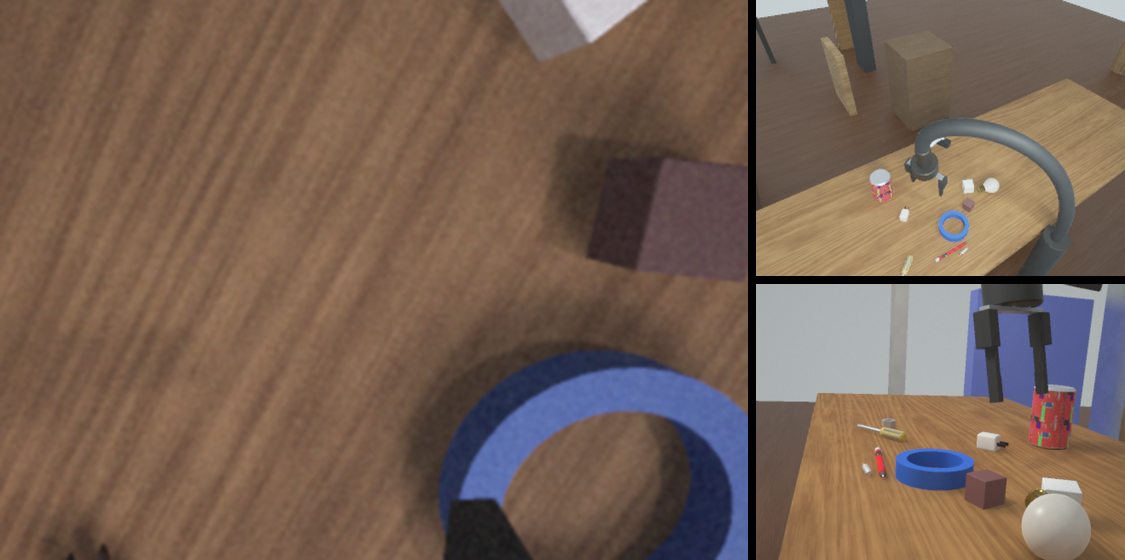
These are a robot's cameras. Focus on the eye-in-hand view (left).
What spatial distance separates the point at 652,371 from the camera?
25.0 centimetres

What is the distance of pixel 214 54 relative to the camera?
0.774ft

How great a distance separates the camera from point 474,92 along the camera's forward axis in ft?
0.826

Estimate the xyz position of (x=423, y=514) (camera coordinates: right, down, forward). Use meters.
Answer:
(0.017, 0.087, 0.271)

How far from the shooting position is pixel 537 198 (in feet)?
0.854

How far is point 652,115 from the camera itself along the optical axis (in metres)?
0.263

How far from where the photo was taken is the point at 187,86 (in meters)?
0.236

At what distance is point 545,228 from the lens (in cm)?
26.2

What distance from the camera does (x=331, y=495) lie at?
0.264 metres

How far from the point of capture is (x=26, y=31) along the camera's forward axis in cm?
22.5
